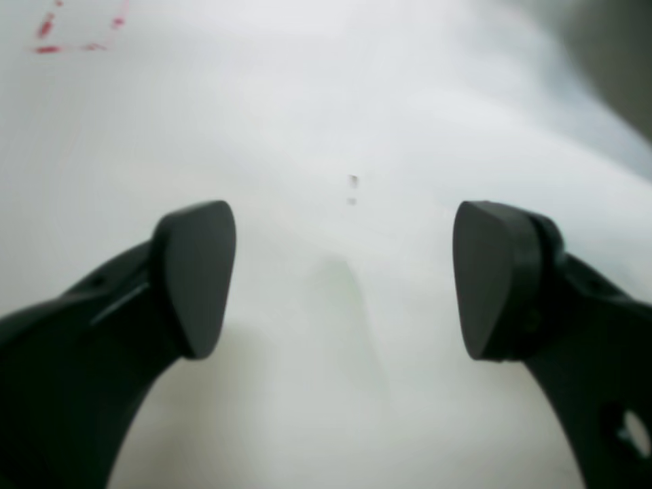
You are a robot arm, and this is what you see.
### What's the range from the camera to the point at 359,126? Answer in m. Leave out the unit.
0.257

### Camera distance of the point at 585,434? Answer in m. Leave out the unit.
0.066

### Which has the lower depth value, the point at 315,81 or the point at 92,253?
point at 92,253

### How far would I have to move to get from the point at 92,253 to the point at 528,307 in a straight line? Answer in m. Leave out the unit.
0.246

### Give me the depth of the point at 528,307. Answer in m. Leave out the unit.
0.071

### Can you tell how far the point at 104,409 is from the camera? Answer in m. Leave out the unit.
0.070

